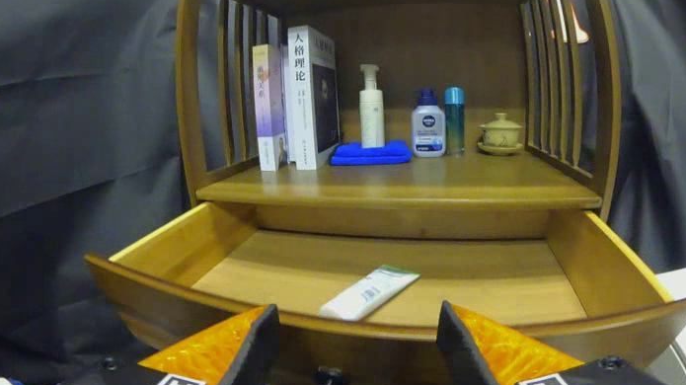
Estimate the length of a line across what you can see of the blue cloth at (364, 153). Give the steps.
True size ≈ 13.1 cm
Opposite edges: (331, 155), (409, 151)
Size in pixels = √((409 − 331)² + (155 − 151)²) = 78 px
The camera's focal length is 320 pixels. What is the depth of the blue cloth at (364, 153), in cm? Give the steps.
Distance from the camera = focal length × true size ÷ size in pixels = 320 × 13.1 ÷ 78 = 53.7 cm
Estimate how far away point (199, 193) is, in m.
0.407
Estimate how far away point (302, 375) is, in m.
0.180
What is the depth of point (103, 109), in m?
0.683
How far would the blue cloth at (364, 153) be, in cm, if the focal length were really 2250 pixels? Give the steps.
Distance from the camera = focal length × true size ÷ size in pixels = 2250 × 13.1 ÷ 78 = 377.9 cm
